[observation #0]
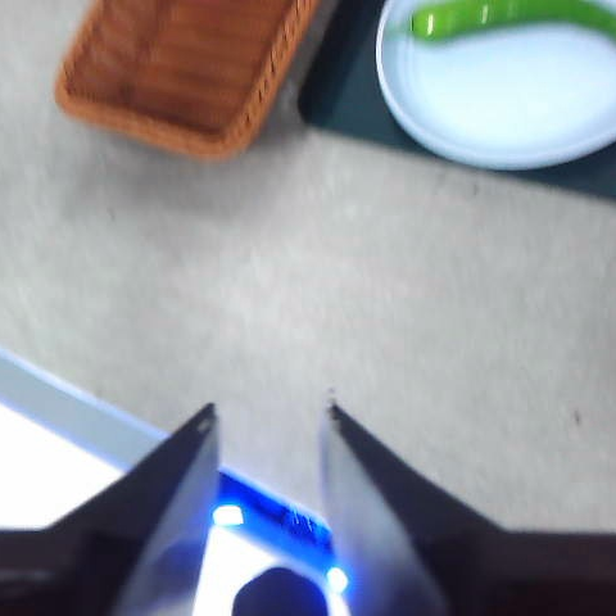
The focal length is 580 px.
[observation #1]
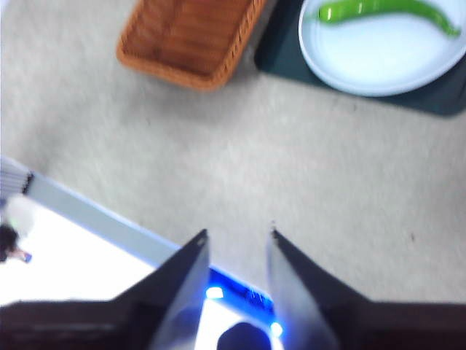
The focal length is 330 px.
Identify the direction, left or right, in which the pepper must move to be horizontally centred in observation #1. left
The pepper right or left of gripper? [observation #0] right
